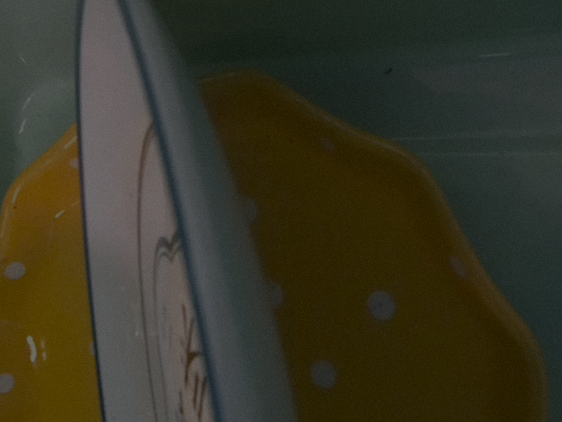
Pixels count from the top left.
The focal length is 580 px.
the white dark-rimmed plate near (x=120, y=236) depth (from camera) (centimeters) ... 15.8
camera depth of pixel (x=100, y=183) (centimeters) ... 16.1
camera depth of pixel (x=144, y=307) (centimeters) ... 15.2
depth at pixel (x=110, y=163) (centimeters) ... 15.5
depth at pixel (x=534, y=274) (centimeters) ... 16.0
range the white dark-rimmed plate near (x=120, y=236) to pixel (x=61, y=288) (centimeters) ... 4.5
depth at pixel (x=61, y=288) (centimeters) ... 18.9
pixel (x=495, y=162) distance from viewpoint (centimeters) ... 16.1
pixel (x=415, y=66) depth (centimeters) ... 16.6
